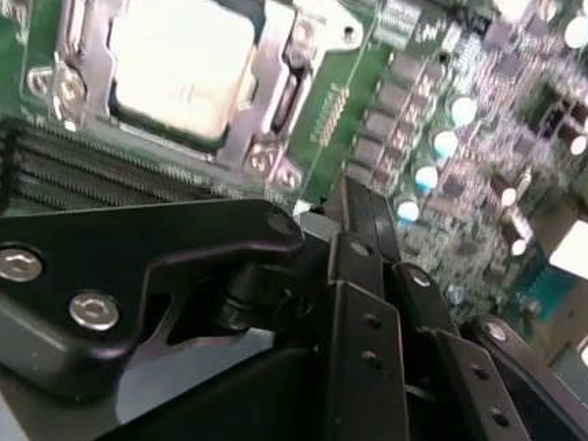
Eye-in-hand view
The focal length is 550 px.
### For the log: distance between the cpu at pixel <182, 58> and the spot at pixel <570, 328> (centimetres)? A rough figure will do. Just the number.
17

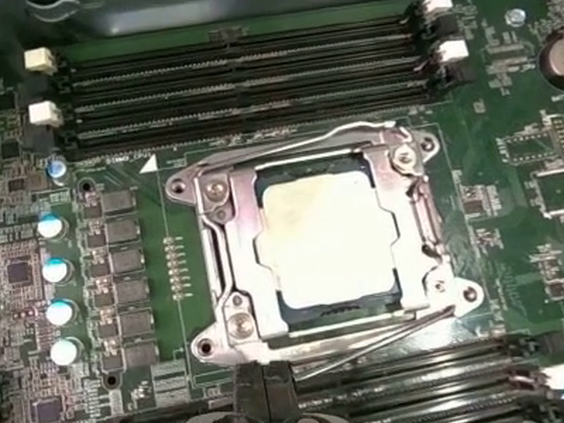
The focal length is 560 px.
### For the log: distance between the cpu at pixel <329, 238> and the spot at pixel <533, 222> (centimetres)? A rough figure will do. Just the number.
8

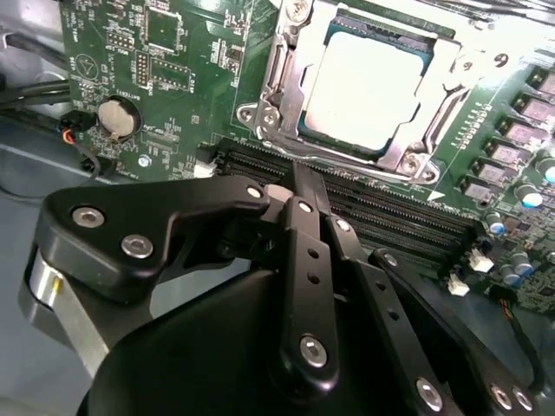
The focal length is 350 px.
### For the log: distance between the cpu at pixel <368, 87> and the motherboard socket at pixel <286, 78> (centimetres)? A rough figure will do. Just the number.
4

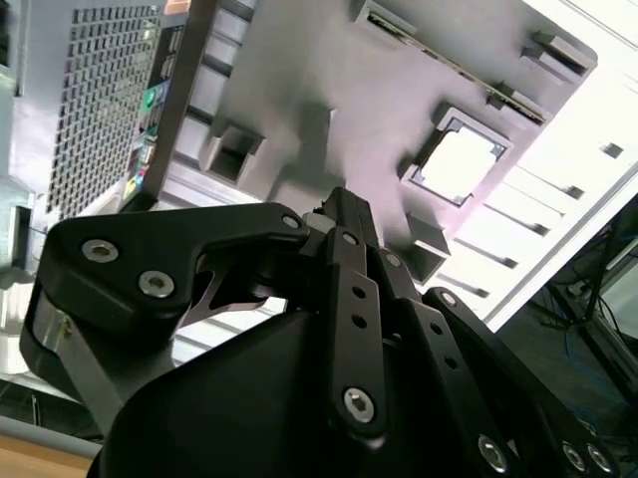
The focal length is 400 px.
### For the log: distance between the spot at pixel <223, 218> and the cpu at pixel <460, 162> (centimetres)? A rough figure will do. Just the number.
23

